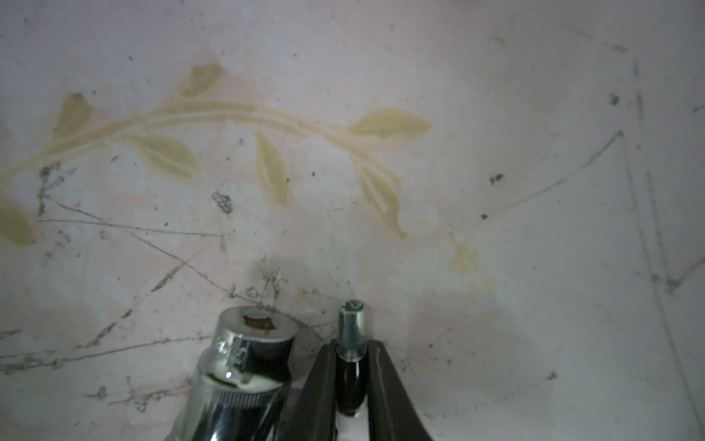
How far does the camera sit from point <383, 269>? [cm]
about 9.6 cm
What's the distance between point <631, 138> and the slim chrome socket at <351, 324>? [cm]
about 11.6 cm
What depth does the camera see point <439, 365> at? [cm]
about 9.6 cm
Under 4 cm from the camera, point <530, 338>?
no
